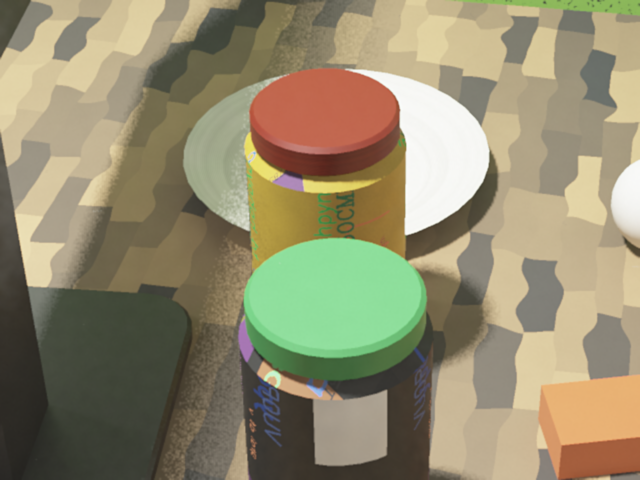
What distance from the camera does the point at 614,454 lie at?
682mm

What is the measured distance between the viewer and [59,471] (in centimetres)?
68.4

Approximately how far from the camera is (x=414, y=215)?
32.13 inches

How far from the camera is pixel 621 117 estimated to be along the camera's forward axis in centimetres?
90.5

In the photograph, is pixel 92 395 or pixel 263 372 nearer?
pixel 263 372

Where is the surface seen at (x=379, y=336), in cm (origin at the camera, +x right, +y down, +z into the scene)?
(2.1, 3.4, 56.7)

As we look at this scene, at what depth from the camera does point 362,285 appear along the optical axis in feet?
1.934

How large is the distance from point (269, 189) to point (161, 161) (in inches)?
8.23

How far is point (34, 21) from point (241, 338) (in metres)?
0.468

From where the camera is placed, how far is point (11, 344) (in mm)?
655

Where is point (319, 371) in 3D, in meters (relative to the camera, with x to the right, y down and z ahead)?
(0.000, 0.047, 0.567)

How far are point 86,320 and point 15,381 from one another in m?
0.101

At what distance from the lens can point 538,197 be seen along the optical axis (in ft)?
2.779

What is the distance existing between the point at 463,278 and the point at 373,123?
0.146 metres

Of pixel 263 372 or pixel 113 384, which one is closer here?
pixel 263 372

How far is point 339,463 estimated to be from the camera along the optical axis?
0.591 meters

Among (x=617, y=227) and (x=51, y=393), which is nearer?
(x=51, y=393)
